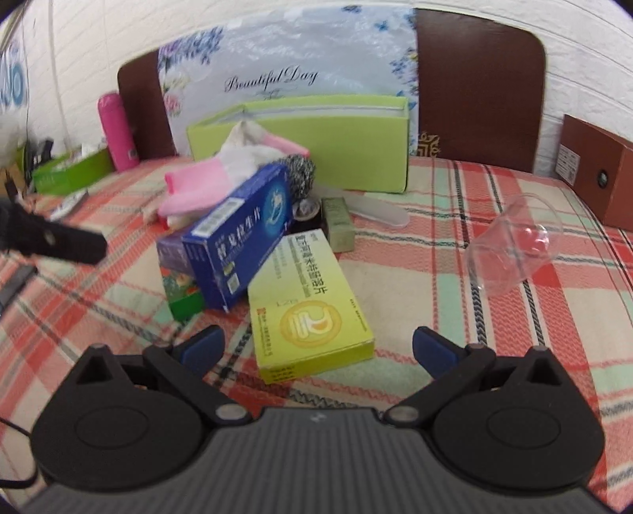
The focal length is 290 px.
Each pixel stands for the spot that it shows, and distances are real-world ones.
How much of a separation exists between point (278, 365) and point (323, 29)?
0.45 m

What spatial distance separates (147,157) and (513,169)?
2.499 feet

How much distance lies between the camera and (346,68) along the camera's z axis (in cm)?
38.3

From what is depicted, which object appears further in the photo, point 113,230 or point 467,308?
point 113,230

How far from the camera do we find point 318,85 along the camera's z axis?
41.1 centimetres

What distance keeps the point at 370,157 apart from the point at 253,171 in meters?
0.13

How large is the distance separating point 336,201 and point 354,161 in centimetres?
6.6

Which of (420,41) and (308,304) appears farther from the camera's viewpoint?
(420,41)

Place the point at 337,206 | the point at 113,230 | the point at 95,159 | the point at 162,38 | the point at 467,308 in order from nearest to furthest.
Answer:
the point at 467,308
the point at 337,206
the point at 113,230
the point at 162,38
the point at 95,159

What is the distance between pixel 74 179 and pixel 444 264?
0.71 m

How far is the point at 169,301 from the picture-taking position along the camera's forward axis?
0.19m

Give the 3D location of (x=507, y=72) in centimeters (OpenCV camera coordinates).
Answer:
(28.4, -27.4, 30.6)

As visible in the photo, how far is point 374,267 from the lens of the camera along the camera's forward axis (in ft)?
0.76

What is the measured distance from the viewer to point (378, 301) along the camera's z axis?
0.668ft

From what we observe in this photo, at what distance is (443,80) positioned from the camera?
0.35 m

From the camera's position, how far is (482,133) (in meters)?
0.38

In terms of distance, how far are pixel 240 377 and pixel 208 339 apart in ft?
0.22

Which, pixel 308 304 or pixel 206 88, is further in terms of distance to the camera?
pixel 206 88

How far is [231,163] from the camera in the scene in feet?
0.82

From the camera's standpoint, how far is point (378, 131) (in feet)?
0.92

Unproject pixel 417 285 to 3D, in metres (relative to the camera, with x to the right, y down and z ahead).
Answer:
(0.076, 0.023, 0.214)

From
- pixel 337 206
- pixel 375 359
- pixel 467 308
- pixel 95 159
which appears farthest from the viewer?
pixel 95 159

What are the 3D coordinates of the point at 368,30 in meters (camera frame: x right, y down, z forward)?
(0.075, -0.334, 0.336)
